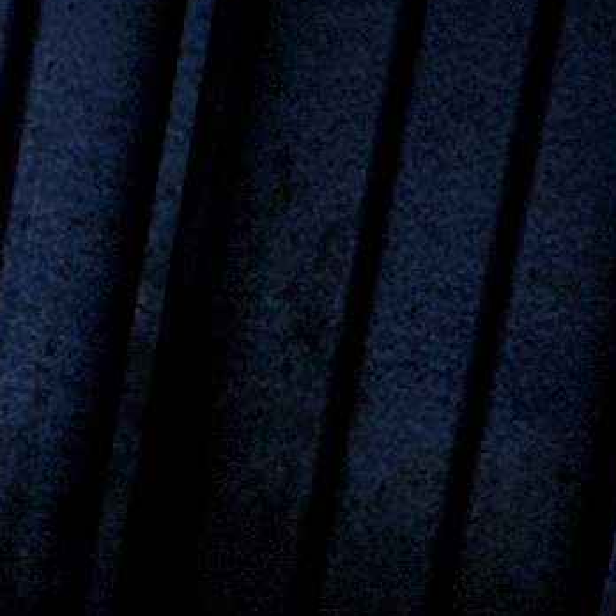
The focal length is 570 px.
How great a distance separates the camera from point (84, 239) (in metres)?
1.65

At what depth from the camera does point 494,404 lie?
1735 mm

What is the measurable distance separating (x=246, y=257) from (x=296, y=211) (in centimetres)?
20

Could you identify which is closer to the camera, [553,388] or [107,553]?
[107,553]

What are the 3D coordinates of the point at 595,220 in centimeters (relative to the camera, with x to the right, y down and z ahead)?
(86, -25, 181)

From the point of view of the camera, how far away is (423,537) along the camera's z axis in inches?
66.3

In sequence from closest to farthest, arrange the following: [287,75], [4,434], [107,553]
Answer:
[107,553], [4,434], [287,75]

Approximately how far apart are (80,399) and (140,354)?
27cm

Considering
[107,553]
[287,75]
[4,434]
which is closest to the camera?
[107,553]

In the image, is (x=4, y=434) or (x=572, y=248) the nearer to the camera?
(x=4, y=434)

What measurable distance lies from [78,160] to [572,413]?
1.65 meters

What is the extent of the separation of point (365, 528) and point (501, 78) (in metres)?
1.40

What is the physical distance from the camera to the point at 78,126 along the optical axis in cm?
167

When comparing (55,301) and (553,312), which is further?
(553,312)

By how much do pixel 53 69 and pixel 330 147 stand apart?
2.72 ft

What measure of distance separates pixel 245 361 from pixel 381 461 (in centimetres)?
51

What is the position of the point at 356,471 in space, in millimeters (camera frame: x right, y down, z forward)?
(145, 498, 1677)

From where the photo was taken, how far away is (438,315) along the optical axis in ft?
5.70

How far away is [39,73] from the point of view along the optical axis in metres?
1.67

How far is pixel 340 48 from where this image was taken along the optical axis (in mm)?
1765

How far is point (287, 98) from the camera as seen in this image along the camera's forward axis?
1738 millimetres

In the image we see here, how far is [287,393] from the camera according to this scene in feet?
5.49

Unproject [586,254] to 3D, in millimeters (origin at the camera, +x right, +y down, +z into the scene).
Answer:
(834, -152, 1797)
